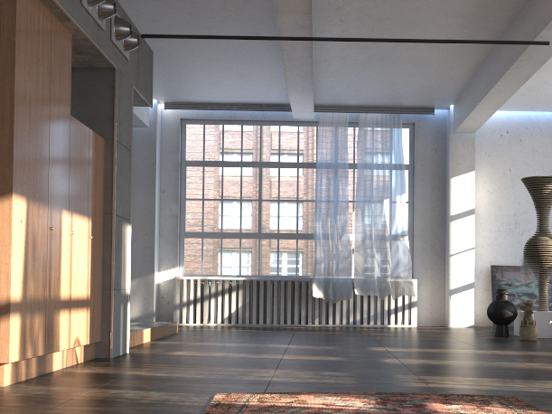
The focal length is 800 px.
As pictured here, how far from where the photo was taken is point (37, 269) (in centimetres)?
589

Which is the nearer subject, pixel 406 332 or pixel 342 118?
pixel 406 332

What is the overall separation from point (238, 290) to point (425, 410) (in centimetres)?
1027

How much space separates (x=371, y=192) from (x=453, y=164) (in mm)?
1563

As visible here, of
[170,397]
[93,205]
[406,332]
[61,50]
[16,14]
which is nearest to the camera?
[170,397]

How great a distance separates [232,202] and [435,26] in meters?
5.85

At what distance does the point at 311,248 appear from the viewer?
574 inches

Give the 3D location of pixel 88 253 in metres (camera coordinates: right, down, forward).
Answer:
(-1.63, 0.41, 7.19)

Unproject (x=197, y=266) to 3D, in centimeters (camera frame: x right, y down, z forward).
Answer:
(-141, 108, 1467)

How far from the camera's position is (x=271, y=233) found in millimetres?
14656

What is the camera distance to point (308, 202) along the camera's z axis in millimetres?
14683

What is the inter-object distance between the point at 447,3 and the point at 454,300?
632 centimetres

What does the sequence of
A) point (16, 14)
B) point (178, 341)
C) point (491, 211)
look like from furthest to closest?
point (491, 211) > point (178, 341) > point (16, 14)

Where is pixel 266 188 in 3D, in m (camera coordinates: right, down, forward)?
(-0.16, -0.33, 14.75)

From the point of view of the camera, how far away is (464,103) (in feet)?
43.0

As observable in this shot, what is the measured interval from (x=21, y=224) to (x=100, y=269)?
2.03 metres

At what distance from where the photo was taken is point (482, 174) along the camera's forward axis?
1460cm

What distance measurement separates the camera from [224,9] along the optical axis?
982 cm

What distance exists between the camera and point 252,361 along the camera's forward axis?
7.25 meters

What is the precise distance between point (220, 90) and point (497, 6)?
5645 millimetres

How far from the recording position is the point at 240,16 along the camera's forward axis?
10.0m

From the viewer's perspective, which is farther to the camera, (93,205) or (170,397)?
(93,205)
